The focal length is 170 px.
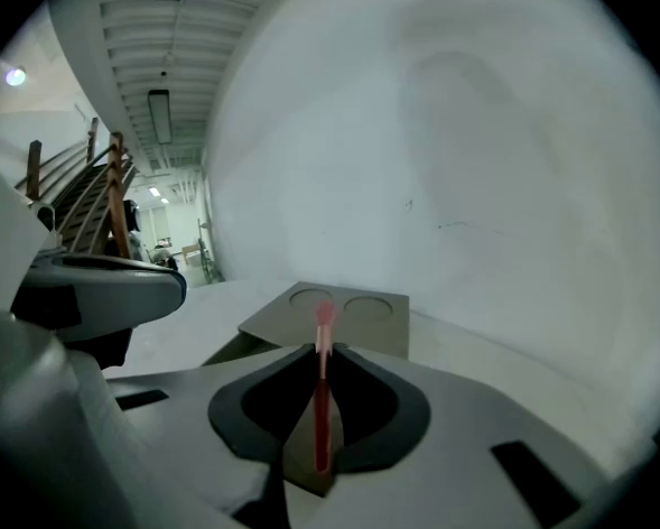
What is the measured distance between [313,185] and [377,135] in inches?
9.10

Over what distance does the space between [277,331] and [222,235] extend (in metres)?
1.974

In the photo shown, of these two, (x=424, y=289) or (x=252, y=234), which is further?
(x=252, y=234)

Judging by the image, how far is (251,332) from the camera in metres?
0.232

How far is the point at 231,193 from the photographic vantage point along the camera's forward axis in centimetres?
112.0

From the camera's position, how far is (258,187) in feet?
2.447

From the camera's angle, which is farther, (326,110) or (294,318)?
(326,110)

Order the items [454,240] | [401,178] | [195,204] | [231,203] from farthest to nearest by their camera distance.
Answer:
[195,204]
[231,203]
[401,178]
[454,240]

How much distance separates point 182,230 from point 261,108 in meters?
3.828

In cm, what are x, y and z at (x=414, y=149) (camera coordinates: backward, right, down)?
(-25.0, 15.4, -20.7)

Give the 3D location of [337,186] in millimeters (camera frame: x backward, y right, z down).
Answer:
(-398, 20, -196)

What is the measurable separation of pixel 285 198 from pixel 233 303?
0.404 meters

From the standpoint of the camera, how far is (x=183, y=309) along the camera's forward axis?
363mm

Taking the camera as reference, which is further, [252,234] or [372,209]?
[252,234]

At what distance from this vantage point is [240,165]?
0.881 meters

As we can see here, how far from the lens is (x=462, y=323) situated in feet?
0.857

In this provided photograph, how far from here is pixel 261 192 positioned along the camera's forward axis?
72.7 cm

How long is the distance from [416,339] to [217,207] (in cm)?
212.4

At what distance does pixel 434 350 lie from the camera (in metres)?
0.229

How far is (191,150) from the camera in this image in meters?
2.353

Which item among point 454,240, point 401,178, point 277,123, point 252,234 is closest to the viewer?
point 454,240

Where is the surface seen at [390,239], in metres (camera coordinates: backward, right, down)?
(-0.336, 0.126, -0.052)

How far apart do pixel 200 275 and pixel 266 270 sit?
10.127 ft
